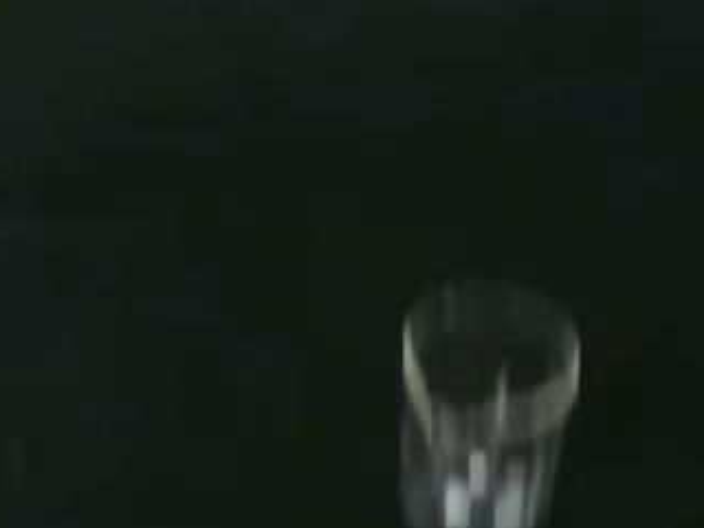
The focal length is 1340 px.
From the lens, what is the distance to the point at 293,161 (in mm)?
753

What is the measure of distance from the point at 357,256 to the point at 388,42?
7.74 inches

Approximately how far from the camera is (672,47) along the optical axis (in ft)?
2.783

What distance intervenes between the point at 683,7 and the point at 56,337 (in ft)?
1.556

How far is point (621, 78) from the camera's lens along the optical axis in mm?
823

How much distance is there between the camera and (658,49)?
2.775ft

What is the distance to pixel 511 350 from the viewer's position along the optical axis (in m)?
0.543

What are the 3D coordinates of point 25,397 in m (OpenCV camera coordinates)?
(-0.150, 0.061, 0.622)

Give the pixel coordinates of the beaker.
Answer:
[485, 427]

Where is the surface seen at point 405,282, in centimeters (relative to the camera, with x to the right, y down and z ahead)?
(2.8, 1.0, 68.6)

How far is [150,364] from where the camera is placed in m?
0.639

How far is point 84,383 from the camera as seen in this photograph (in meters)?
0.630

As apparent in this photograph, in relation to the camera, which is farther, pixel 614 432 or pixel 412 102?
pixel 412 102

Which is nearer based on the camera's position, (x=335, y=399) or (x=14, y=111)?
(x=335, y=399)

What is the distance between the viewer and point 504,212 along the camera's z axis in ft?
2.388

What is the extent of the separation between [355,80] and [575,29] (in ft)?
0.504

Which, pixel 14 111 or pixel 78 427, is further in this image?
pixel 14 111

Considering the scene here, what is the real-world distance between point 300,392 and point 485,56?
300 mm
